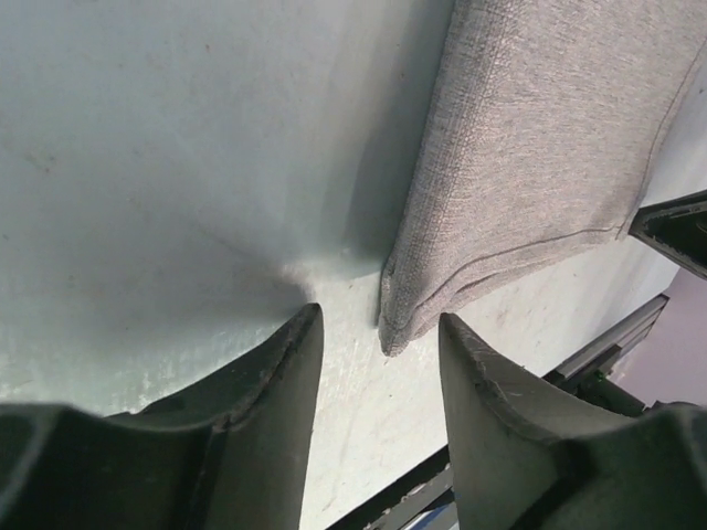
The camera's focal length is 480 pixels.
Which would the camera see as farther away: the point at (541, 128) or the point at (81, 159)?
point at (541, 128)
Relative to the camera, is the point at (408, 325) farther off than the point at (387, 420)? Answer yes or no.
no
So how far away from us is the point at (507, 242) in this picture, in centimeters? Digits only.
21.4
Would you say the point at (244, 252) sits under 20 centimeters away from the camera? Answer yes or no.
yes
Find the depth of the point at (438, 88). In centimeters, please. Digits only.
14.0
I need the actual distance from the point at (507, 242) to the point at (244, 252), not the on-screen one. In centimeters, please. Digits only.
13.3
